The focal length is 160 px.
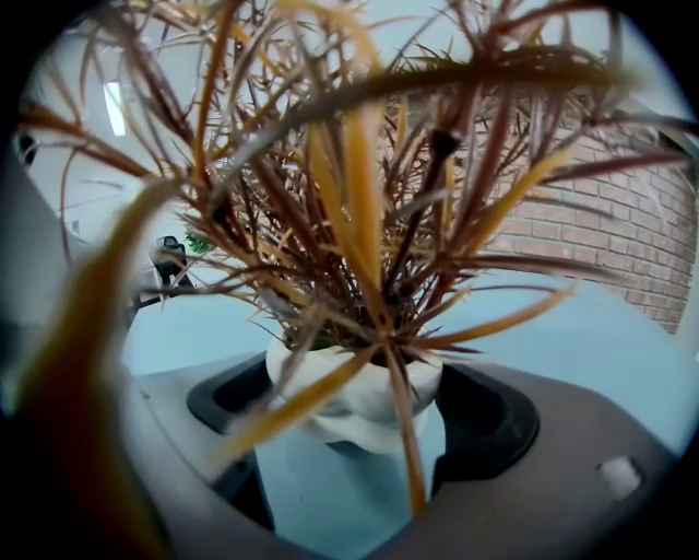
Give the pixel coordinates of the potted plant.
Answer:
(355, 377)

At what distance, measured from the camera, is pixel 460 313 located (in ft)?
0.70
